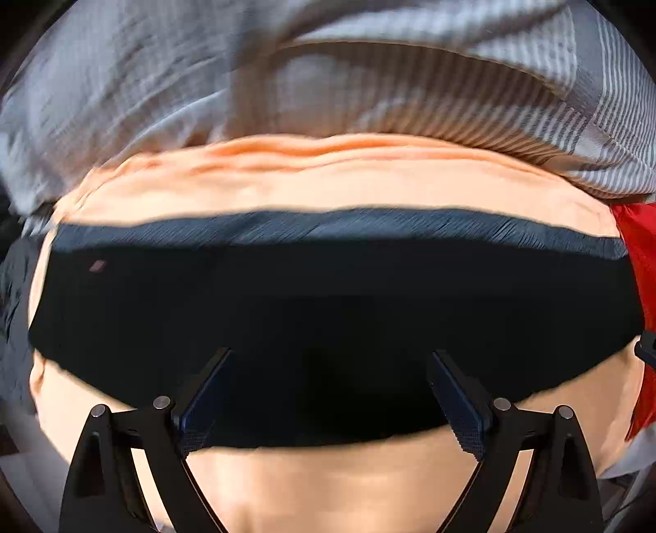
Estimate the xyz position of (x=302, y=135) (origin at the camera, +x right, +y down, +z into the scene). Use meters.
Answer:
(-0.030, -0.157, 0.241)

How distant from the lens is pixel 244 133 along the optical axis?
23.1 centimetres

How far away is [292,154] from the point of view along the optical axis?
23.4 cm

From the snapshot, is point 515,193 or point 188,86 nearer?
point 188,86

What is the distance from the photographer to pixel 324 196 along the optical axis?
9.08 inches

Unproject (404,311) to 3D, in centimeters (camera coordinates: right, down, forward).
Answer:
(6.1, 2.5, 20.3)

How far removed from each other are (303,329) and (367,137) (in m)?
0.198

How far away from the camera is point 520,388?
19.6 cm

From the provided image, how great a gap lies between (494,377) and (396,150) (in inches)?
9.86

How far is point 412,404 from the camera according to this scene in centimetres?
19.2

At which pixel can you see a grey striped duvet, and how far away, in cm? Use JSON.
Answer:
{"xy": [369, 82], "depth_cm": 16.9}

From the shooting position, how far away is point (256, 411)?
0.610 feet

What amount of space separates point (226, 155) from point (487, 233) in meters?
0.284

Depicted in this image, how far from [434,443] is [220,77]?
39.4 centimetres

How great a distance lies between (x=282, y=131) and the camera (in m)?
0.235

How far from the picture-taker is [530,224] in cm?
22.7

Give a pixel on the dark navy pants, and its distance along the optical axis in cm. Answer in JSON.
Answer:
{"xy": [328, 295], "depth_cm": 20.2}

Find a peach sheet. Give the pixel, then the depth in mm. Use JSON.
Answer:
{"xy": [328, 180], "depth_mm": 232}
